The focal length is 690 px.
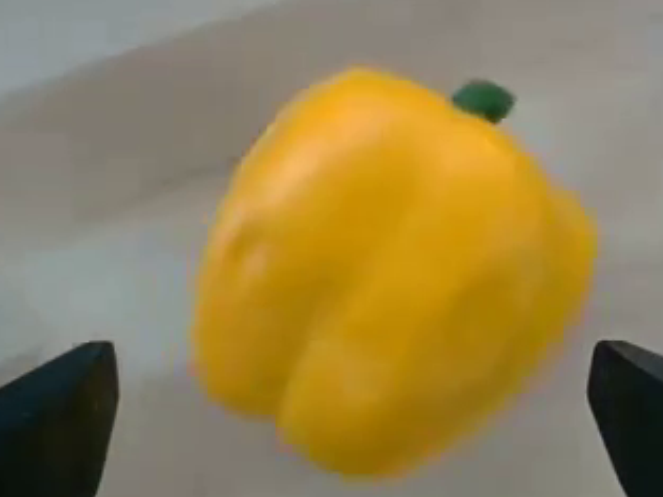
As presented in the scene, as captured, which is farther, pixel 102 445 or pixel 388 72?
pixel 388 72

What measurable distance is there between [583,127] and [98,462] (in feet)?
0.506

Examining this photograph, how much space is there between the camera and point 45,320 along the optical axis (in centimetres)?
20.2

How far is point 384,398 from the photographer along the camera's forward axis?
0.116 meters

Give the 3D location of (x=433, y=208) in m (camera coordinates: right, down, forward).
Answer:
(0.016, -0.006, 0.112)

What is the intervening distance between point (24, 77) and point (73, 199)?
0.122 ft

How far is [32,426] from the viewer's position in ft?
0.250

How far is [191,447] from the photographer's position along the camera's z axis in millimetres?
206

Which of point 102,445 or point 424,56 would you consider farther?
point 424,56

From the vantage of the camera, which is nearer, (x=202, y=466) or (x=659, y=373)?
(x=659, y=373)

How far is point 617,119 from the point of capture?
0.630ft

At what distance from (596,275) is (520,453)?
2.24 inches

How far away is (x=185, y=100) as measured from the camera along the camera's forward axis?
7.61 inches

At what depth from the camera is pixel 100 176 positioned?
0.197 meters

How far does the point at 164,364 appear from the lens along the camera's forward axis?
0.667 ft

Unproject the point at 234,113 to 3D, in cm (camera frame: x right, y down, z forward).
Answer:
(-2.7, -3.8, 19.4)

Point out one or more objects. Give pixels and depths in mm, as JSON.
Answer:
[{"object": "yellow bell pepper", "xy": [386, 267], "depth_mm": 113}]

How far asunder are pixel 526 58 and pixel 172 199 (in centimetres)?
10.6
